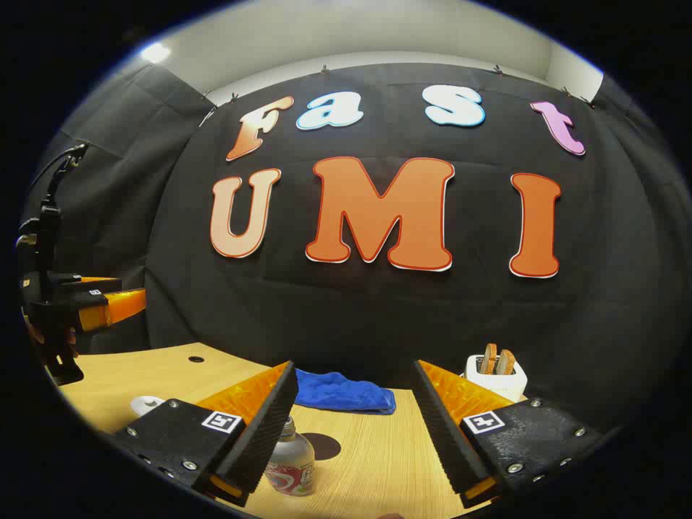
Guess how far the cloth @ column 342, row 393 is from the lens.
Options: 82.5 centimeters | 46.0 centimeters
46.0 centimeters
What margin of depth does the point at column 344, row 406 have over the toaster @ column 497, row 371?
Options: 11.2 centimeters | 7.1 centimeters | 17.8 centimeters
7.1 centimeters
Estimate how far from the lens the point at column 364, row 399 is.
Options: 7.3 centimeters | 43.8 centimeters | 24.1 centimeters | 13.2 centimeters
43.8 centimeters
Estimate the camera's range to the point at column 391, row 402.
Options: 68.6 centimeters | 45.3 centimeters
45.3 centimeters
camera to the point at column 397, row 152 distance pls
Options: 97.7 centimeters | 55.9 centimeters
55.9 centimeters
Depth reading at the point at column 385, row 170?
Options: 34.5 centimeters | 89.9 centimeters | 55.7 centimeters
55.7 centimeters
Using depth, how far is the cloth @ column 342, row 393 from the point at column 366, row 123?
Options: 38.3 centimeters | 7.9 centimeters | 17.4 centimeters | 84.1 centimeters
84.1 centimeters
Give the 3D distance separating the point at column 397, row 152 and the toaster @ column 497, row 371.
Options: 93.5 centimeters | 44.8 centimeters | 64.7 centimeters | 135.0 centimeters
64.7 centimeters
